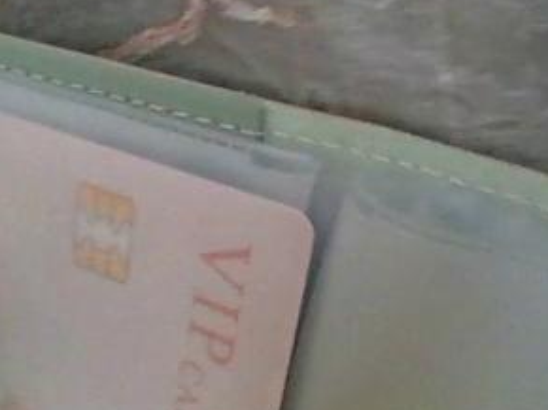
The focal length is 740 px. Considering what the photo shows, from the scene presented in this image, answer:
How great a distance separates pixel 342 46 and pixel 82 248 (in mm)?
45

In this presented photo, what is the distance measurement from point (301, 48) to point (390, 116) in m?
0.013

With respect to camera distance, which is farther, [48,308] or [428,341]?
[48,308]

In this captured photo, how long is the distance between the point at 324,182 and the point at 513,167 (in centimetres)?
2.1

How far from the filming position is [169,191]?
94mm

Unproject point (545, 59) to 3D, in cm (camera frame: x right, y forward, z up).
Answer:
(2.8, 7.6, 1.5)

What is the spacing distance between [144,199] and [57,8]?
1.14 inches

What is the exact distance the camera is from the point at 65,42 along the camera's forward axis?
0.101m

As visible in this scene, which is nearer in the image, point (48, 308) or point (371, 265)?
point (371, 265)

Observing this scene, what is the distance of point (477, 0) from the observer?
3.07 inches

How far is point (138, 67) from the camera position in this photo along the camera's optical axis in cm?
9.7

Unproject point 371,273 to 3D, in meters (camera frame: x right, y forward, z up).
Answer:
(0.011, 0.087, -0.008)

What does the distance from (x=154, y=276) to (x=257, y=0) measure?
0.123ft

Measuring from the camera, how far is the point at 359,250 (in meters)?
0.087

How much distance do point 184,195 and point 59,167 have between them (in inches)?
0.79

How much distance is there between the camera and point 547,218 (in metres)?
0.078

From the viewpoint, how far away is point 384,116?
84mm

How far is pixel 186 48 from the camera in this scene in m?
0.094

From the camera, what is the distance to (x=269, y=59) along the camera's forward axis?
0.089 metres

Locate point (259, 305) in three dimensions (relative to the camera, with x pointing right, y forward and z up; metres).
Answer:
(-0.002, 0.092, -0.013)
